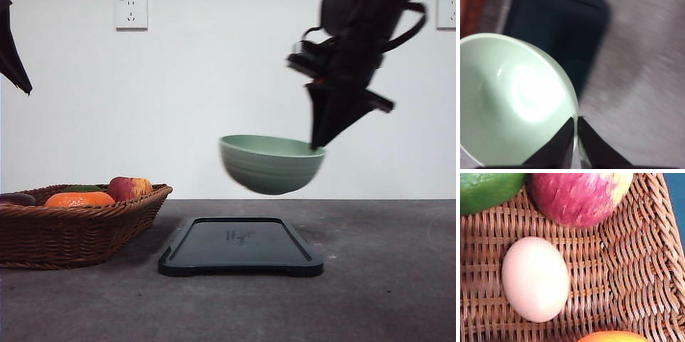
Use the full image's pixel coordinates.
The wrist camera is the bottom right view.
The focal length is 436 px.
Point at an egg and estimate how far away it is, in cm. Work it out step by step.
Location: (535, 280)
Opposite edges: (535, 237), (535, 322)
Apparent span = 322 - 237 = 85 px
Real span ≈ 5.7 cm
Distance = focal length × real span / apparent span = 436 × 5.7 / 85 = 29.2 cm
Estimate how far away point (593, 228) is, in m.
0.35
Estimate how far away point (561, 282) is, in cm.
28.3
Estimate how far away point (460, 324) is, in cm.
28.7
